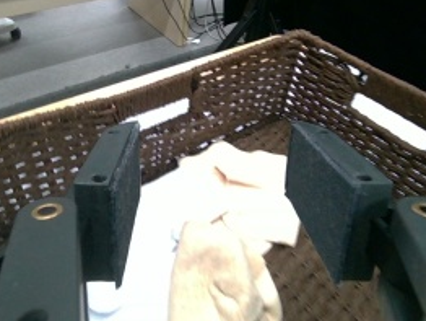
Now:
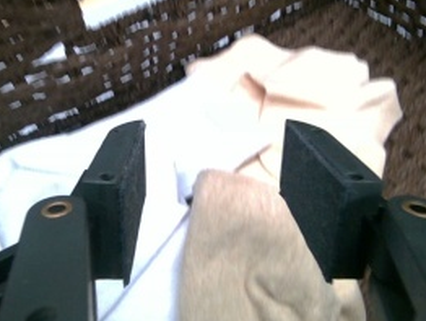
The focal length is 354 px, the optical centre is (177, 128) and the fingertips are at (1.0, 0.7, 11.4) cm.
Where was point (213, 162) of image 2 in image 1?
[192, 217]
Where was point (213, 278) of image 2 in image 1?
[189, 281]
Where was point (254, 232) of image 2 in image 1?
[212, 255]
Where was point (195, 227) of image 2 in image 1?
[180, 251]
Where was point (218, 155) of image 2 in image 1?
[195, 214]
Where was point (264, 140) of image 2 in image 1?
[224, 207]
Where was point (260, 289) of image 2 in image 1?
[216, 288]
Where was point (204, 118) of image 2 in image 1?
[188, 192]
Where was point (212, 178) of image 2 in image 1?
[191, 224]
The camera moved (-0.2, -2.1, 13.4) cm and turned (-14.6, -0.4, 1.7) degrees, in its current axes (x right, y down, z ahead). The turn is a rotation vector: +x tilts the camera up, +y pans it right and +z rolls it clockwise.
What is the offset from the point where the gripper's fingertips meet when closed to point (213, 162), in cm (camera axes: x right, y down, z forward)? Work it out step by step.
Match in image 1: (192, 217)
Lens distortion: small
Corrected for the turn = (192, 217) rotated by (14.6, 0.4, -1.7) degrees = (195, 125)
Shift in y = 125 - 162 = -37 px
Pixels from centre = 125 - 128 = -3 px
Depth = (focal length * move down - pixels from centre * move ahead) / shift = (354 * (-2.1) - (-3) * 13.4) / (-37) = (-743.4 - (-40.2)) / (-37) = -703.2 / (-37) = 19.0 cm
Right of the camera = (x - centre x) * depth / focal length = (213 - 177) * 19.0 / 354 = 1.9 cm
Down from the camera = (y - centre y) * depth / focal length = (162 - 128) * 19.0 / 354 = 1.8 cm
From the fingertips = (right, down, depth) - fingertips = (1.9, 1.8, 19.0) - (1.0, 0.7, 11.4) = (0.9, 1.1, 7.6) cm
Between the fingers? no
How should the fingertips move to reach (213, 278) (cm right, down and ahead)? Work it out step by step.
Match in image 1: (189, 281)
Lens distortion: small
Corrected for the turn = (189, 281) rotated by (14.6, 0.4, -1.7) degrees = (193, 182)
Shift in y = 182 - 278 = -96 px
Pixels from centre = 182 - 128 = 54 px
Depth = (focal length * move down - pixels from centre * move ahead) / shift = (354 * (-2.1) - 54 * 13.4) / (-96) = (-743.4 - 723.6) / (-96) = -1467 / (-96) = 15.3 cm
Right of the camera = (x - centre x) * depth / focal length = (213 - 177) * 15.3 / 354 = 1.6 cm
Down from the camera = (y - centre y) * depth / focal length = (278 - 128) * 15.3 / 354 = 6.5 cm
From the fingertips = (right, down, depth) - fingertips = (1.6, 6.5, 15.3) - (1.0, 0.7, 11.4) = (0.6, 5.8, 3.9) cm
Between the fingers? no
